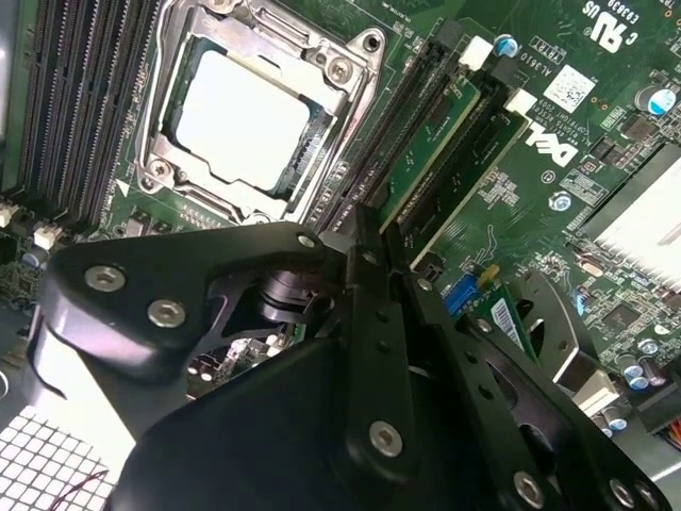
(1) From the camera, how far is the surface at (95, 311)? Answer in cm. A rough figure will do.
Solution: Approx. 7 centimeters.
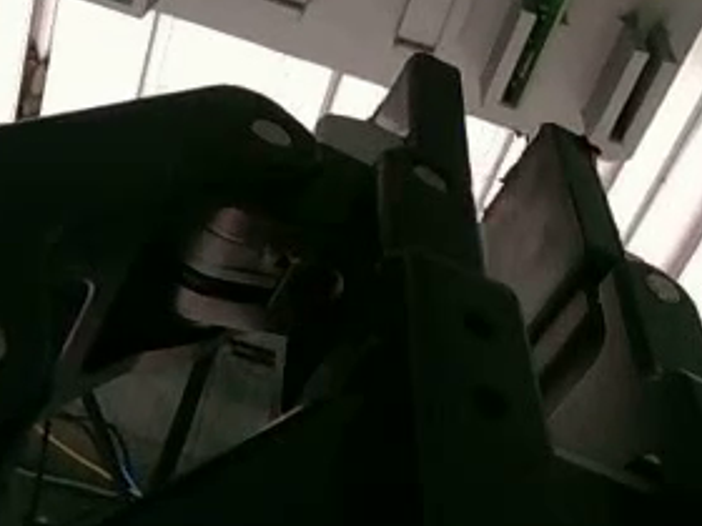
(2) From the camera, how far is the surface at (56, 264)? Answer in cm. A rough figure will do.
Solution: Approx. 9 centimeters.
